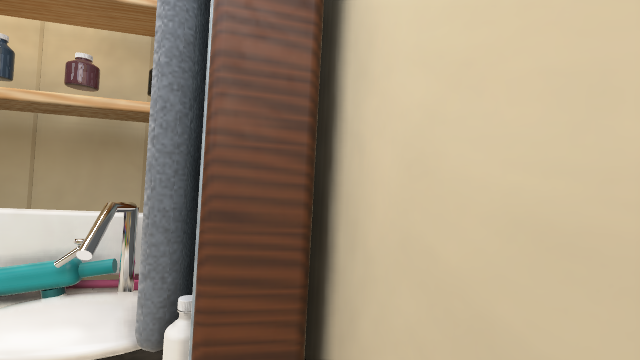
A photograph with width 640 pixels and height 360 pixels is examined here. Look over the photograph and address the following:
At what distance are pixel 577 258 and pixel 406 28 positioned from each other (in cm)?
17.7

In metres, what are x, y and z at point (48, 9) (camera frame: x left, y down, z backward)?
(1.018, -0.639, -1.273)

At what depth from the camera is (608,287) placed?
0.316 feet

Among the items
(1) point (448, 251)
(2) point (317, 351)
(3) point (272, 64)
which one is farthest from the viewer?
(2) point (317, 351)

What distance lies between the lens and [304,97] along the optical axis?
367mm

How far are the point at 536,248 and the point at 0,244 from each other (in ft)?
4.088

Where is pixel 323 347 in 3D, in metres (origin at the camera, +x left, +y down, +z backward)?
(-0.004, 0.187, -0.380)

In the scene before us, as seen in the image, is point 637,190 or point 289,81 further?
point 289,81

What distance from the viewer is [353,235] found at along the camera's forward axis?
30.5 centimetres

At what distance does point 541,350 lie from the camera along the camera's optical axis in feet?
0.379

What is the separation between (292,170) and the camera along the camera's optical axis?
36.4 centimetres

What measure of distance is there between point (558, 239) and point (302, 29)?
0.329 meters

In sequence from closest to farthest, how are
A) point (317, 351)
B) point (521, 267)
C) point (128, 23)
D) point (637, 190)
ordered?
point (637, 190), point (521, 267), point (317, 351), point (128, 23)

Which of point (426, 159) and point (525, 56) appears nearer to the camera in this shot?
point (525, 56)

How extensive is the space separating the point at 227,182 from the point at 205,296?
11.7 centimetres

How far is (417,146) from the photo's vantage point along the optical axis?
8.05 inches

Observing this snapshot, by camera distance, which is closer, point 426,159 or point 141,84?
point 426,159

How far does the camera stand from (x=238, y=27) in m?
0.352

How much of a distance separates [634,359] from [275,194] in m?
0.301

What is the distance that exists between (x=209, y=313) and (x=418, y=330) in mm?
231

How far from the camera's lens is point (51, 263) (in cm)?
87.8

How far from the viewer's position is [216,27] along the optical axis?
35.0 cm

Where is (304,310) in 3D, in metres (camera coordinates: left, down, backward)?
(0.017, 0.142, -0.370)
